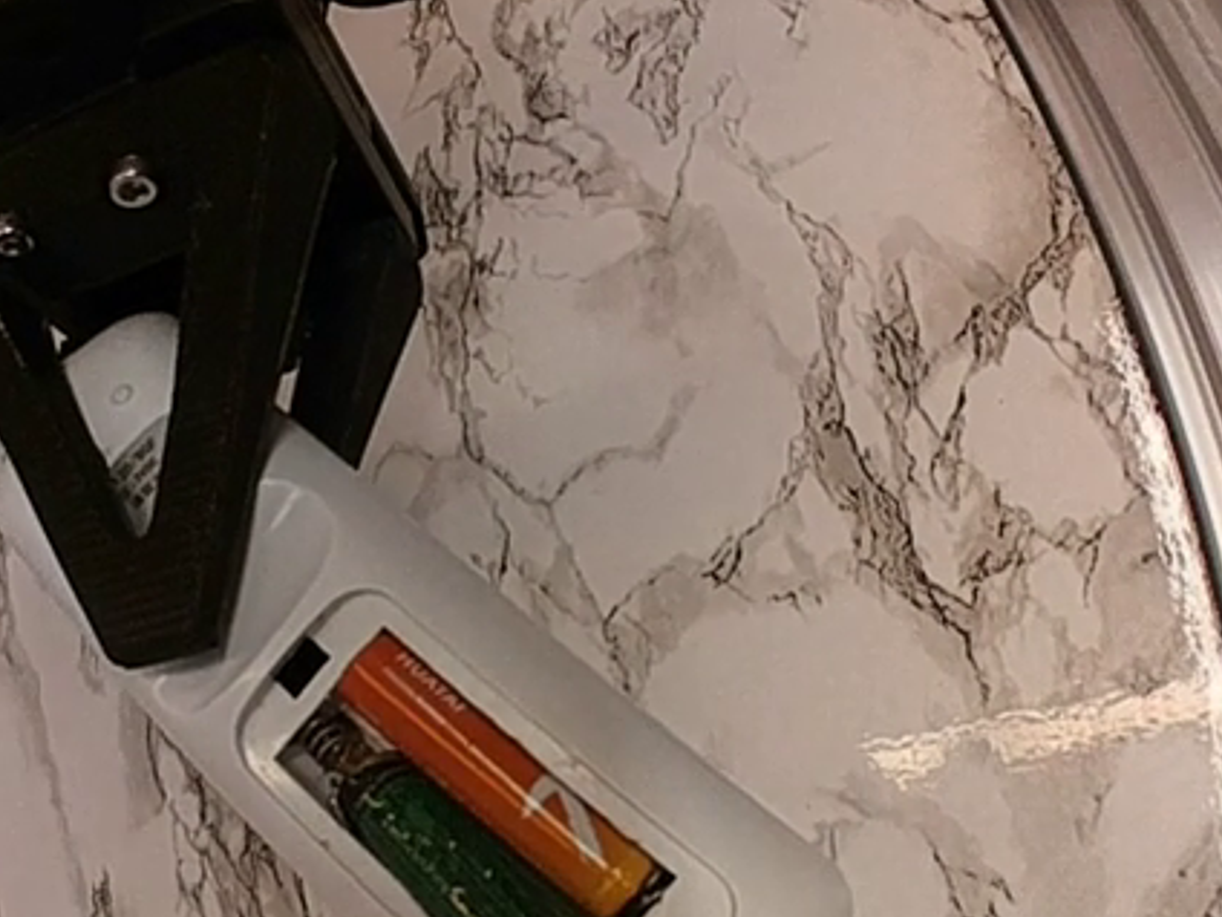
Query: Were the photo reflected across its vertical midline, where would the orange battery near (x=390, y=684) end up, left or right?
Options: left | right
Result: right
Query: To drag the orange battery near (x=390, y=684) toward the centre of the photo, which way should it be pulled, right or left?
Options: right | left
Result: right
